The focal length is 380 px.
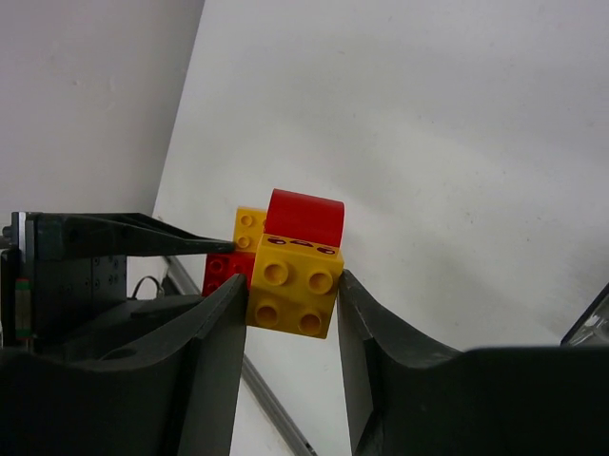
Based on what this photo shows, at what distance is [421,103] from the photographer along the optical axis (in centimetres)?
35.0

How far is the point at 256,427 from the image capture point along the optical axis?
0.521m

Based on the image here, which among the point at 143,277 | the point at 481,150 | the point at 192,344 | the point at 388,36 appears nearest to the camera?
the point at 192,344

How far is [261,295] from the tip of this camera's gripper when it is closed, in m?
0.017

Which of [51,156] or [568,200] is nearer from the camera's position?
[568,200]

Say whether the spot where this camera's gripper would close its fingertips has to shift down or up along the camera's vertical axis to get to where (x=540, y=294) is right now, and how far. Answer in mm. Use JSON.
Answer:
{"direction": "down", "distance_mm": 28}

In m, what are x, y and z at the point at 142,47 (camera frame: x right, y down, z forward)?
(-0.321, -0.360, 0.728)

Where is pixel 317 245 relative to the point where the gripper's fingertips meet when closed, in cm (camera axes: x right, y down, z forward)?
(1.0, -1.3, 0.3)

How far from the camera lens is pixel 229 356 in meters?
0.107

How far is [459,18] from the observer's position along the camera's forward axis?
1.068ft

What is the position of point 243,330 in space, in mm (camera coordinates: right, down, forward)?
(-22, 35, 132)

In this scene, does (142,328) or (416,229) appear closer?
(142,328)

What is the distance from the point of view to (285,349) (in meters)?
0.483

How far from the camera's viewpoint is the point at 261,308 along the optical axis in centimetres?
13.9

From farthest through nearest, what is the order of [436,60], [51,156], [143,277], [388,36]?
1. [143,277]
2. [51,156]
3. [388,36]
4. [436,60]

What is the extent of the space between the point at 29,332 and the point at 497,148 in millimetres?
331

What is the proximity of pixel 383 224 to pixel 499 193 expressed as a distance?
11.3cm

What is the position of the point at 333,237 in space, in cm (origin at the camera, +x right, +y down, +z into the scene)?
(1.1, 0.3, 15.8)

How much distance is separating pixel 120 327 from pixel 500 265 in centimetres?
27.3

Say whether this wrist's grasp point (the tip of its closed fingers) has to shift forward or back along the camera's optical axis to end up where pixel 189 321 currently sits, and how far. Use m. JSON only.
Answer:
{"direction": "back", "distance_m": 0.055}

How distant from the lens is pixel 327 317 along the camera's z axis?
13.9 cm

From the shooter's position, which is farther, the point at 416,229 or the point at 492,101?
the point at 416,229

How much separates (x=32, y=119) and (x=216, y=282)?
642 millimetres

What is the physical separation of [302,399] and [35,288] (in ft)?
1.167

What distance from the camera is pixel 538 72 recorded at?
0.279 m

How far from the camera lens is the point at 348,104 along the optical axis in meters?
0.416

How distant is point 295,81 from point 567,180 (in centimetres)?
33.5
